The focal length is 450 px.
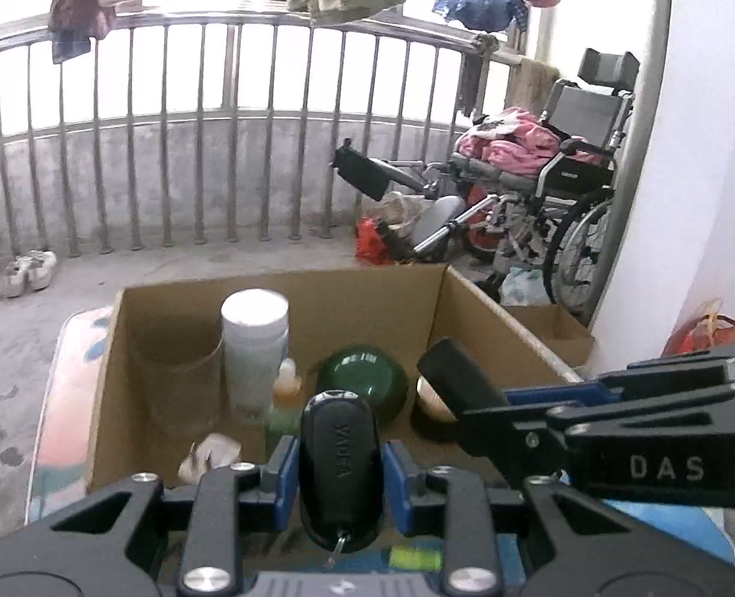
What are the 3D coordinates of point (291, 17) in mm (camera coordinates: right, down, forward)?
(-297, -1190, 1602)

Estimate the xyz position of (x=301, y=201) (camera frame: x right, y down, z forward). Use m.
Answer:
(-0.313, -0.475, 2.133)

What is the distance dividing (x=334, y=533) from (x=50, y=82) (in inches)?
83.76

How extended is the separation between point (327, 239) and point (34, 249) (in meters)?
1.451

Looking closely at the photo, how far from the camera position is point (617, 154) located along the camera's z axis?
1.478 m

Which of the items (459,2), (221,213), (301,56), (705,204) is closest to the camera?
(705,204)

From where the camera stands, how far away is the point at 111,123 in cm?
162.2

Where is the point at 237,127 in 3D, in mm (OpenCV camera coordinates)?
(-567, -775, 1851)

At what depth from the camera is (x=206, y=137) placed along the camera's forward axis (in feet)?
5.981

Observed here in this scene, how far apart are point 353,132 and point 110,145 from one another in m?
1.120

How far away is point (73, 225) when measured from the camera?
1.737 metres

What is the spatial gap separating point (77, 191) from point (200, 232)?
0.637m

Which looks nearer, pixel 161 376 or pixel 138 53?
pixel 161 376

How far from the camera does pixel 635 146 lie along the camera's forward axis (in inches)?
49.22

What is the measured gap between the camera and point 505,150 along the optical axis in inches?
56.98

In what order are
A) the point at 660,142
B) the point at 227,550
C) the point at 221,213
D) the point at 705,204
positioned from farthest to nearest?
the point at 221,213 > the point at 660,142 > the point at 705,204 > the point at 227,550

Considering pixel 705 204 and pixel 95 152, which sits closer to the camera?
pixel 705 204

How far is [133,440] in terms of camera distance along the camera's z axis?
28.5cm

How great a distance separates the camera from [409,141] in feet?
7.061

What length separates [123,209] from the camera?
182.1 centimetres

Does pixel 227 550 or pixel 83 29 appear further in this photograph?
pixel 83 29

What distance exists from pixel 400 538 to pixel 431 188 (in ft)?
5.277

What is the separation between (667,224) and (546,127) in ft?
1.903
